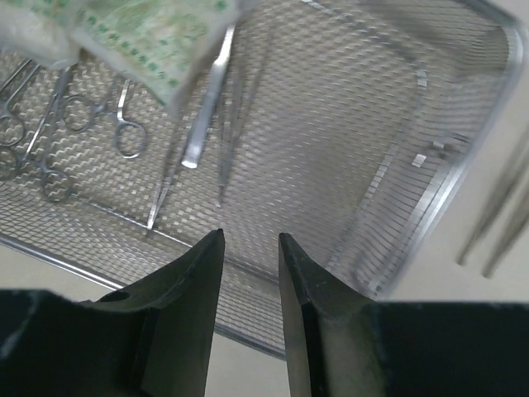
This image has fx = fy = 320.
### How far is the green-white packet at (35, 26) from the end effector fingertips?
roughly 0.214m

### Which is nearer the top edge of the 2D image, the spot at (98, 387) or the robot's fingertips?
the robot's fingertips

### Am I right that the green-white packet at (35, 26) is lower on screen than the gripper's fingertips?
no

